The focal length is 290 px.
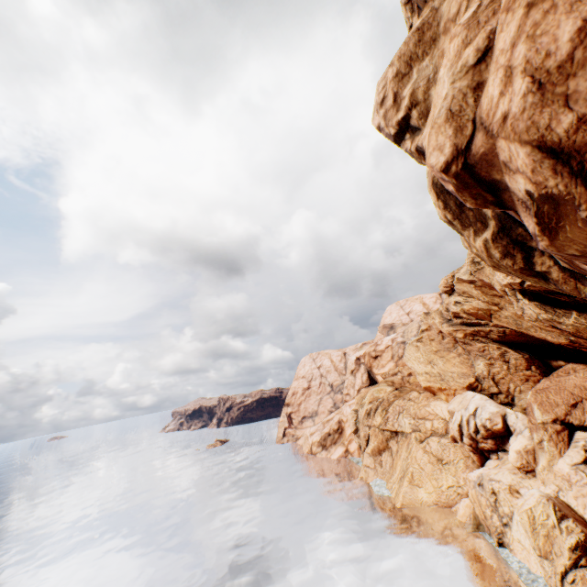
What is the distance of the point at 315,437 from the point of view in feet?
258

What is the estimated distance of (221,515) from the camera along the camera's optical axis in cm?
5091

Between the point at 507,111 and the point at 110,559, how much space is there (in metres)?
64.7

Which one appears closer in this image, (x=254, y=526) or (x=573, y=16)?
(x=573, y=16)

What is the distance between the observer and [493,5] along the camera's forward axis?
476 centimetres

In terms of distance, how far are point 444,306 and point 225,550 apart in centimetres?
4881

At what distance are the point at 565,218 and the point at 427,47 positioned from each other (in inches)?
247

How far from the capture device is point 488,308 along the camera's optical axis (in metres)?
39.5

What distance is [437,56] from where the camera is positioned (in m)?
7.05

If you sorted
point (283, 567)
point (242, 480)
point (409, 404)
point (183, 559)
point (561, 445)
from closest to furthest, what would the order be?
1. point (561, 445)
2. point (283, 567)
3. point (183, 559)
4. point (409, 404)
5. point (242, 480)

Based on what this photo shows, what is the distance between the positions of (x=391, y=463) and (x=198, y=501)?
39145 millimetres

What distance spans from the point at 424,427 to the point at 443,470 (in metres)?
7.97

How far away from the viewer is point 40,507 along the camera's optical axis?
74188 mm

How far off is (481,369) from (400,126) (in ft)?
155

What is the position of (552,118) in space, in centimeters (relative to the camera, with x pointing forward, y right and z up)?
(365, 322, 217)

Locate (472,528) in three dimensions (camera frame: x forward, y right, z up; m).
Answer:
(34.84, 21.29, -27.93)

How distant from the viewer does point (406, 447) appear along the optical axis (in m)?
50.8

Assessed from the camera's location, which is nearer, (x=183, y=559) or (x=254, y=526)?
(x=183, y=559)

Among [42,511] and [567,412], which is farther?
[42,511]

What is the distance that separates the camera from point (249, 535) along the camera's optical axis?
141 ft

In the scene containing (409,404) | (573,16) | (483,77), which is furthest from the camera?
(409,404)

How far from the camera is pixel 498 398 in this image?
44.4 m

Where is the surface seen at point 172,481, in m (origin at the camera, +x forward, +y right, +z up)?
(76.44, -31.41, -48.85)
